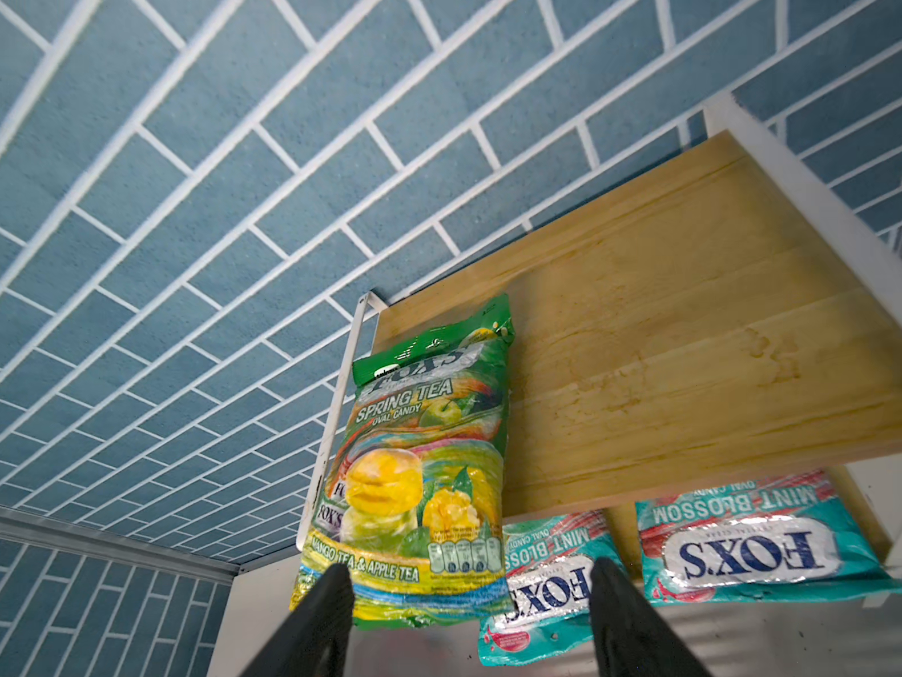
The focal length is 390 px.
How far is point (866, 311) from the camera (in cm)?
15.7
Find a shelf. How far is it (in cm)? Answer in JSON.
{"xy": [707, 356], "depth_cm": 18.4}
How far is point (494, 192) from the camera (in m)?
0.31
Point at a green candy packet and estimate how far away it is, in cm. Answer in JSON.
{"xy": [427, 463], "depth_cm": 19.4}
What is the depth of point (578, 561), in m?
0.30
